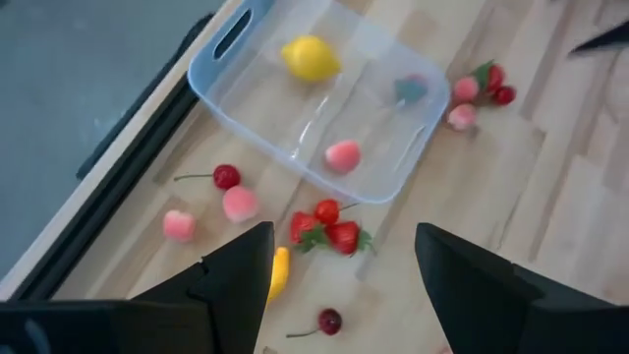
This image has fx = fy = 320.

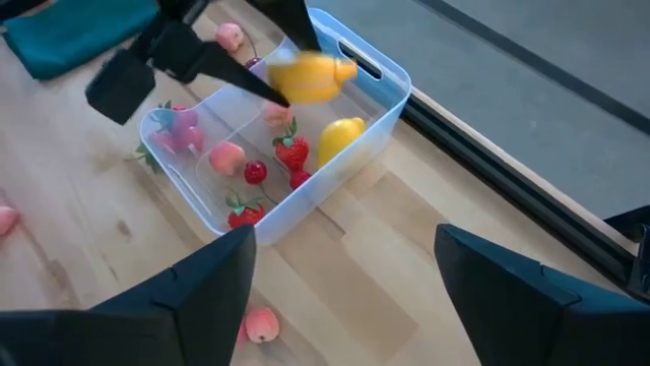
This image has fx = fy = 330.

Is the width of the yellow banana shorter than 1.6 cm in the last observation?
No

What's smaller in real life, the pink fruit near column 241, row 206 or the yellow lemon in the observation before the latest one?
The pink fruit

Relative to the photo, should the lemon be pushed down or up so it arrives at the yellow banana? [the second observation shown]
Up

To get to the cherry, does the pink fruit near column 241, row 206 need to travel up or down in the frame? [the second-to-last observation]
Down

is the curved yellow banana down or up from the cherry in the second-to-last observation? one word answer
Up

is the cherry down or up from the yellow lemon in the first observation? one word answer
Down

